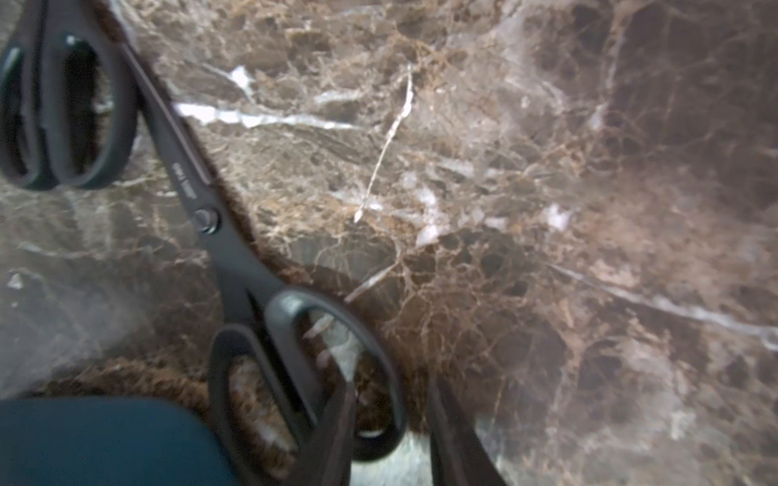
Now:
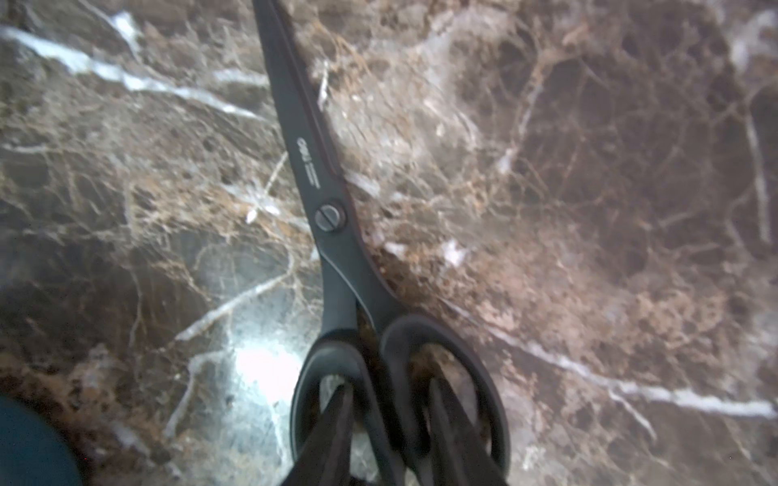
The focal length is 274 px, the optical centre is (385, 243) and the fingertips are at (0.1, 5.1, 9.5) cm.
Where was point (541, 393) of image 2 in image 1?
[679, 351]
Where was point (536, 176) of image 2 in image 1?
[632, 125]
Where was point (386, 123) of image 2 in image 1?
[471, 107]
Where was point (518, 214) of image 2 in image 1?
[619, 166]
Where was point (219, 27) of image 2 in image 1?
[314, 59]
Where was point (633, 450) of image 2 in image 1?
out of view
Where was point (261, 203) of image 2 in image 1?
[365, 202]
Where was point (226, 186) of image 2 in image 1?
[334, 193]
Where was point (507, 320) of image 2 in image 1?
[625, 276]
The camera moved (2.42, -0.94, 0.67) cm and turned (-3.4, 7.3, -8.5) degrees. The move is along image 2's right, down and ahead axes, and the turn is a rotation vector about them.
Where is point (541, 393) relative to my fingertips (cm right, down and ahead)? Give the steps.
Same point in image 1: (679, 351)
Lens distortion: small
With the camera's turn undone = (679, 351) rotated by (3.4, -7.3, 8.5) degrees = (592, 356)
Shift in x = 592 - 541 = 51 px
Pixels from centre = 592 - 385 = 207 px
Depth = (focal length * move right - pixels from centre * move ahead) / shift = (274 * 2.42 - 207 * 0.67) / 51 = (663.08 - 138.69) / 51 = 524.39 / 51 = 10.3 cm
Right of the camera ≈ 5.9 cm
Down from the camera ≈ 5.3 cm
Offset = (right, down, depth) - fingertips = (5.9, 5.3, 10.3) - (0.1, 5.1, 9.5) = (5.8, 0.2, 0.8) cm
Between the fingers? no
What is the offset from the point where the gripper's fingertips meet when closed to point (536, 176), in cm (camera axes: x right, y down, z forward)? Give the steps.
Same point in image 1: (632, 125)
Lens distortion: small
With the camera's turn undone = (632, 125) rotated by (3.4, -7.3, 8.5) degrees = (594, 151)
Shift in x = 594 - 536 = 58 px
Pixels from centre = 594 - 385 = 209 px
Depth = (focal length * move right - pixels from centre * move ahead) / shift = (274 * 2.42 - 209 * 0.67) / 58 = (663.08 - 140.03) / 58 = 523.05 / 58 = 9.0 cm
Right of the camera ≈ 5.0 cm
Down from the camera ≈ -2.0 cm
Offset = (right, down, depth) - fingertips = (5.0, -2.0, 9.0) - (0.1, 5.1, 9.5) = (4.9, -7.1, -0.5) cm
Between the fingers? no
